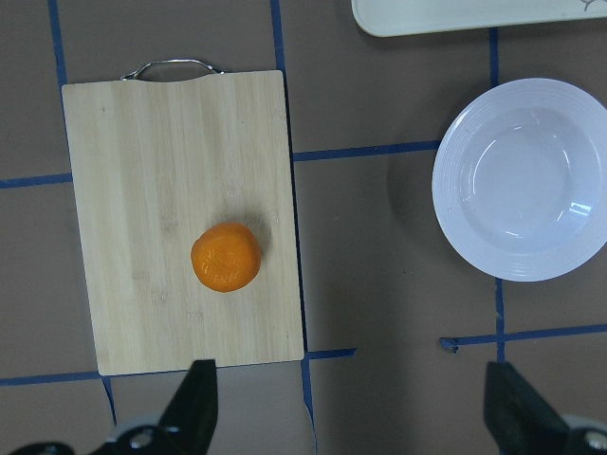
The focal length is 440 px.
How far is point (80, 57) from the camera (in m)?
0.481
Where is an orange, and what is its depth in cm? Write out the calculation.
Location: (226, 253)
Opposite edges: (196, 272), (257, 242)
Size in pixels = √((257 − 196)² + (272 − 242)²) = 68 px
True size ≈ 6.9 cm
Depth = focal length × true size / size in pixels = 440 × 6.9 / 68 = 44.6 cm
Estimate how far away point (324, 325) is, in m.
0.530
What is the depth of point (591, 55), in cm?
49.7
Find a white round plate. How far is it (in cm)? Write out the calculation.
Location: (519, 182)
Opposite edges: (519, 80), (519, 281)
Size in pixels = 281 − 80 = 201 px
True size ≈ 22.1 cm
Depth = focal length × true size / size in pixels = 440 × 22.1 / 201 = 48.4 cm
